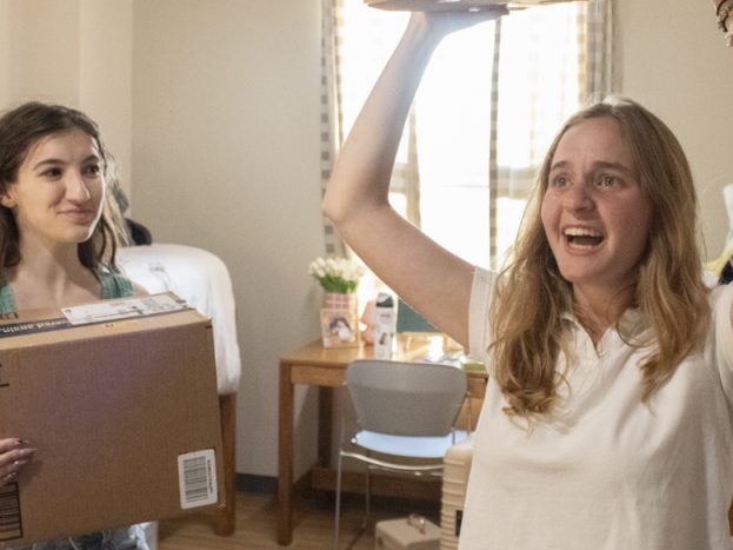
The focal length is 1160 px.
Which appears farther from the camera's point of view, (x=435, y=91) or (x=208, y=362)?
(x=435, y=91)

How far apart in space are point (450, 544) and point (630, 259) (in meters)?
2.51

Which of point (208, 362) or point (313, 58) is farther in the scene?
point (313, 58)

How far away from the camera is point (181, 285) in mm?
3846

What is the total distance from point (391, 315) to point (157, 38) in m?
1.62

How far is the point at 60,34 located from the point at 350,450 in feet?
6.44

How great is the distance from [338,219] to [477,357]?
0.78ft

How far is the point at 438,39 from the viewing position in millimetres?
1405

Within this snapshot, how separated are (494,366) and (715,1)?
0.45 meters

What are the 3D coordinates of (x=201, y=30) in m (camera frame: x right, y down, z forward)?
(-0.68, -1.01, 4.72)

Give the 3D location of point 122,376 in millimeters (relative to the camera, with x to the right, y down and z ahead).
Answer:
(-281, 116, 1331)

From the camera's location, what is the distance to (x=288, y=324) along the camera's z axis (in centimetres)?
473

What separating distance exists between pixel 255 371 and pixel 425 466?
1175 millimetres

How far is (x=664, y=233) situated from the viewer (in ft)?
4.24

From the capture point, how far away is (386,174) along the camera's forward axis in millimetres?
1409

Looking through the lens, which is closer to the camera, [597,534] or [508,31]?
[597,534]

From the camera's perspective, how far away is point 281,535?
4112mm

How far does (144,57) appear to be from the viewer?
189 inches

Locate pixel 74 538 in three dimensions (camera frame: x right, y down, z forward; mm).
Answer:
(-358, 322, 1427)

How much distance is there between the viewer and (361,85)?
15.0 ft

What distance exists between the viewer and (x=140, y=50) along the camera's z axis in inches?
190
